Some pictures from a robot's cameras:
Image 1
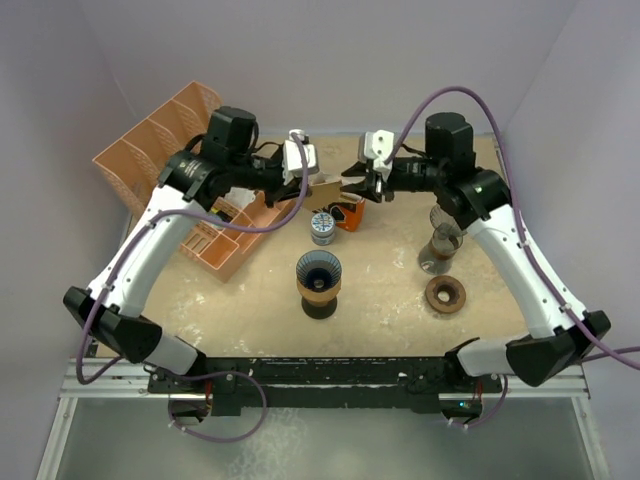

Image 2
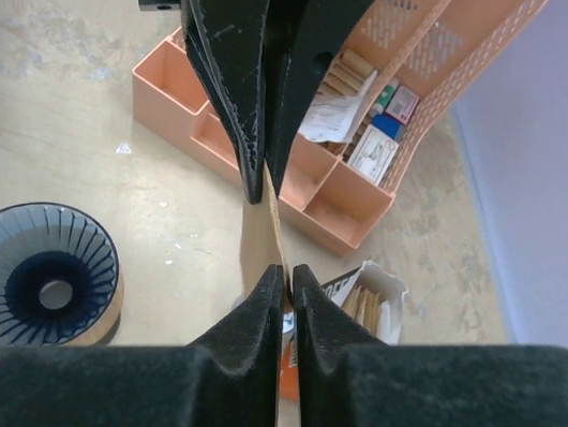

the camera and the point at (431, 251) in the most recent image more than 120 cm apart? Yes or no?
No
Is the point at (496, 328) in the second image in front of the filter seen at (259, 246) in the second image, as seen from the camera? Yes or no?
No
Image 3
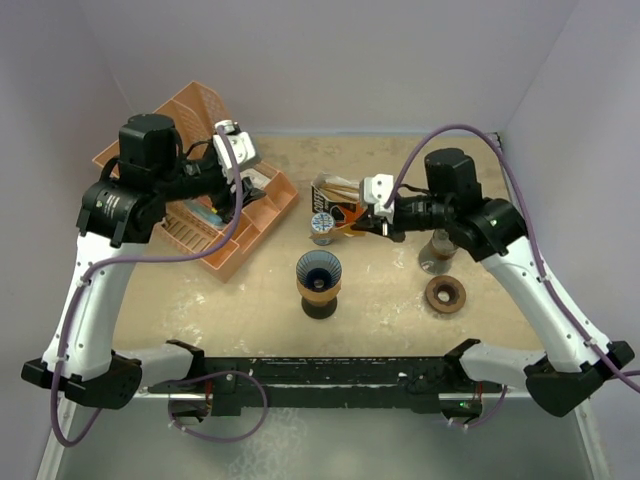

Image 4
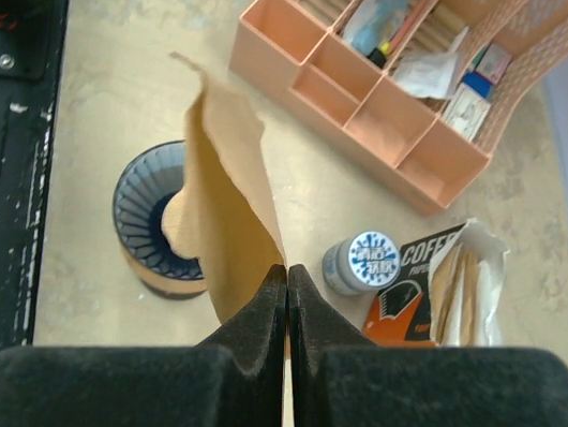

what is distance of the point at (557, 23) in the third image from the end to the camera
Measured from the camera, the point at (557, 23) in the third image from the end is 58.6 cm away.
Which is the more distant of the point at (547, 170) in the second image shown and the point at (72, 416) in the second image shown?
Of the pair the point at (547, 170) in the second image shown and the point at (72, 416) in the second image shown, the one farther out is the point at (547, 170) in the second image shown.
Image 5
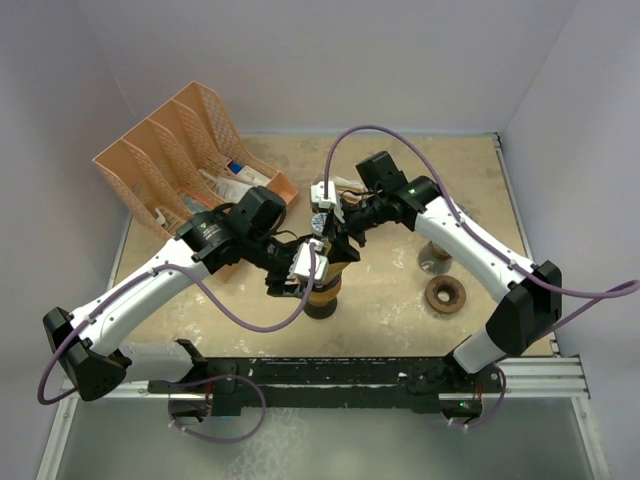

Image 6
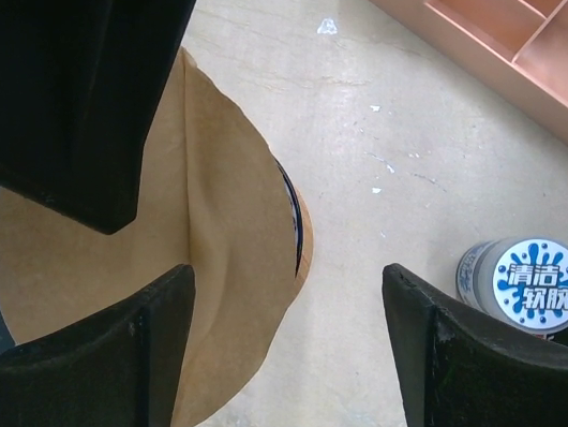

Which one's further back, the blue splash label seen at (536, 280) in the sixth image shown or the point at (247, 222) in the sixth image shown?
From the camera's viewpoint, the farther of the blue splash label seen at (536, 280) in the sixth image shown and the point at (247, 222) in the sixth image shown is the blue splash label seen at (536, 280) in the sixth image shown.
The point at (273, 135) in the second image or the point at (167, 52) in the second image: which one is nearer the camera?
Between the point at (167, 52) in the second image and the point at (273, 135) in the second image, the nearer to the camera turns out to be the point at (273, 135) in the second image.
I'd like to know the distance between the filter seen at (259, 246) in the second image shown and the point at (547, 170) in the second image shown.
Going straight from the filter seen at (259, 246) in the second image shown to the point at (547, 170) in the second image shown covers 57.4 cm.
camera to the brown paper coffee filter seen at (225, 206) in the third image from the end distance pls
Relative to the camera, the brown paper coffee filter seen at (225, 206) in the third image from the end sits at a depth of 14.4 cm.
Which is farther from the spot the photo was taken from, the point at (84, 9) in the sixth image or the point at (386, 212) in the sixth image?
Out of the point at (84, 9) in the sixth image and the point at (386, 212) in the sixth image, the one further from the camera is the point at (386, 212) in the sixth image.
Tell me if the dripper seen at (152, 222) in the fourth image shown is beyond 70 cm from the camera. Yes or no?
No
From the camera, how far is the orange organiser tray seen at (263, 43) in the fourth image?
From the lens, the orange organiser tray seen at (263, 43) in the fourth image is about 46.6 cm away.
